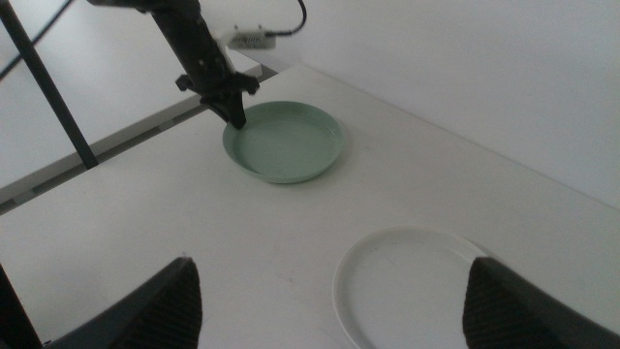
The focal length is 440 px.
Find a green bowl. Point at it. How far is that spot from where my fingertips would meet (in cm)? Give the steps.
Where the fingertips would meet: at (330, 294), depth ≈ 11.9 cm
Green bowl: at (287, 144), depth ≈ 68.6 cm
Ahead = object depth - fingertip depth = 68.6 - 11.9 = 56.7 cm
Right of the fingertips ≈ -3.3 cm
Down from the fingertips ≈ -8.2 cm
Total distance = sqrt(ahead^2 + right^2 + down^2) = sqrt(56.7^2 + (-3.3)^2 + (-8.2)^2) = 57.4 cm
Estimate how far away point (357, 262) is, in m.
0.514
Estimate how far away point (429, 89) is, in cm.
67.9
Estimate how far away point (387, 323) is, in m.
0.455
